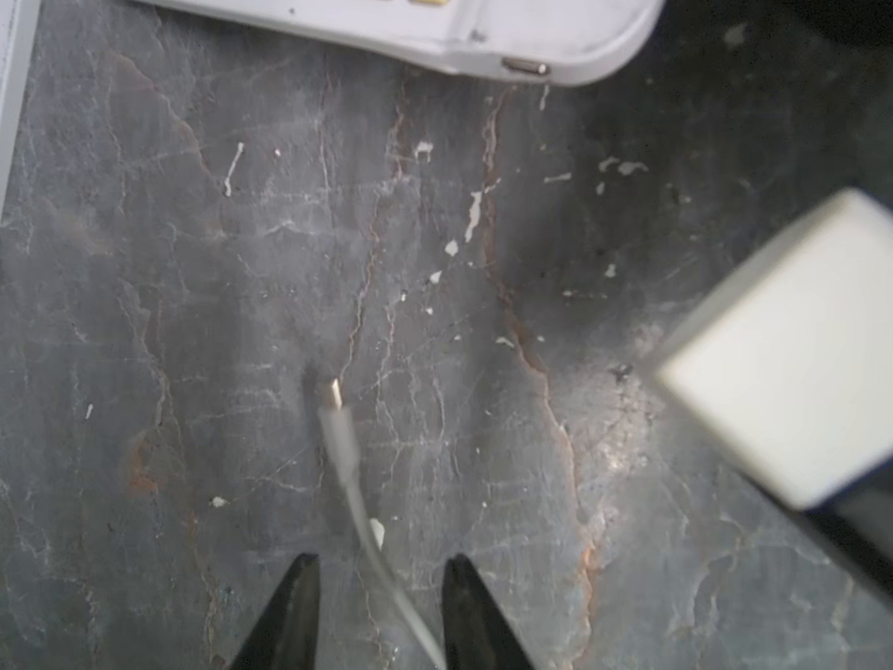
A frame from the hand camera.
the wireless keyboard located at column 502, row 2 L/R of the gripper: right
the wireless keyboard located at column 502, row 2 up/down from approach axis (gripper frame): 101 mm up
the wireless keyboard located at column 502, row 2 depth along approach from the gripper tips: 35 mm
